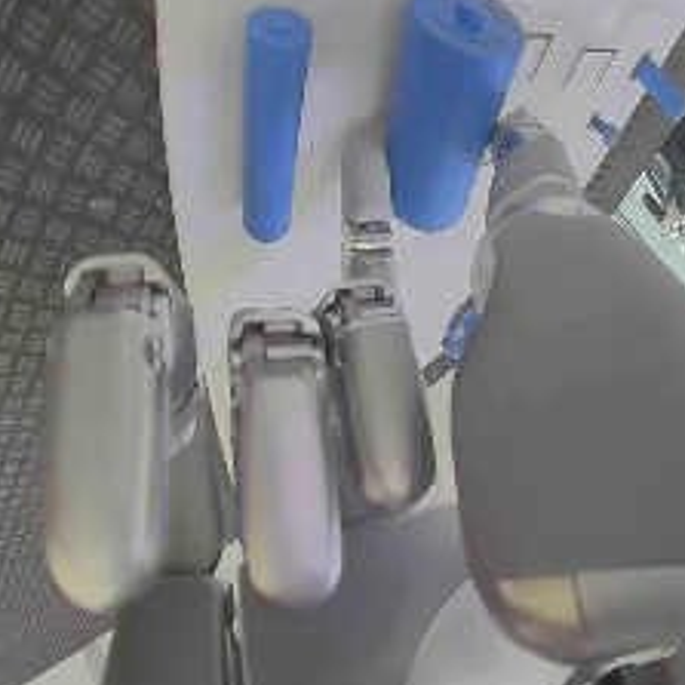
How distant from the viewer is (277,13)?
7.6 centimetres

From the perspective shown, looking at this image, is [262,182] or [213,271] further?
[213,271]

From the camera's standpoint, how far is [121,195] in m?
0.10

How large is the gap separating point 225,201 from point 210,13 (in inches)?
1.87

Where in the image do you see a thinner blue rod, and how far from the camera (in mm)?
(268, 121), 86 mm

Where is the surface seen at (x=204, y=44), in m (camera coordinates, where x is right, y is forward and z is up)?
(-0.033, 0.080, 0.050)

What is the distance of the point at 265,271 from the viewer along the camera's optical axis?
153 mm

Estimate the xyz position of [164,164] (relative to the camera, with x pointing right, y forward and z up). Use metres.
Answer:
(-0.047, 0.099, 0.034)

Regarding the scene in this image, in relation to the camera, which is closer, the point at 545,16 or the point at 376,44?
the point at 376,44

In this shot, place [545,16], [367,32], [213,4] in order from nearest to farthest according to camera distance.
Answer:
[213,4] → [367,32] → [545,16]

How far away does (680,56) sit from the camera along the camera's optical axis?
0.27 m

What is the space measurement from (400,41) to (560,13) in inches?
3.35

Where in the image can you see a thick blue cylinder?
(453, 99)

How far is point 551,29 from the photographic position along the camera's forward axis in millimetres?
119

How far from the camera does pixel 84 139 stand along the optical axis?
0.268 ft

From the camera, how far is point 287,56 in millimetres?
75

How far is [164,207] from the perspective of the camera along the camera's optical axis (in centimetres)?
10.9

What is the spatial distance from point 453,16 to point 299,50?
45 mm
